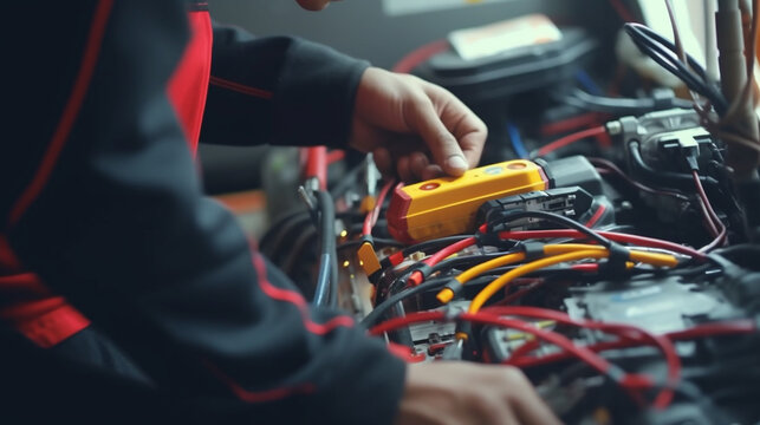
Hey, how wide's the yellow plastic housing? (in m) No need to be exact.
0.06
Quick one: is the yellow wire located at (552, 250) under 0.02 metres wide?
Yep.
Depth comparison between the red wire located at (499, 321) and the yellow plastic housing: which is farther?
yellow plastic housing
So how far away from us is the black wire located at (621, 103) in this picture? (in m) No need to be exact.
1.44
